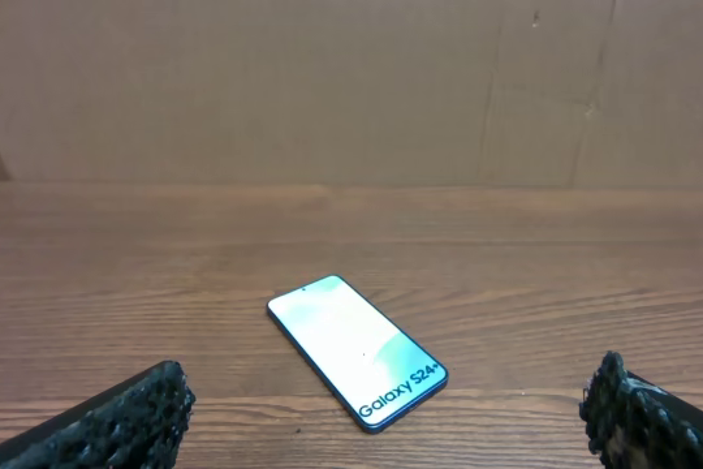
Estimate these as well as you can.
(1) Measured only along the gripper's pointing direction, how far away from the fingertips is the phone near (378,370) (mm)?
Solution: 162 millimetres
(2) Tell me the sideways offset of the phone near (378,370) relative to the end effector. In mm, please.
Solution: 12 millimetres to the left
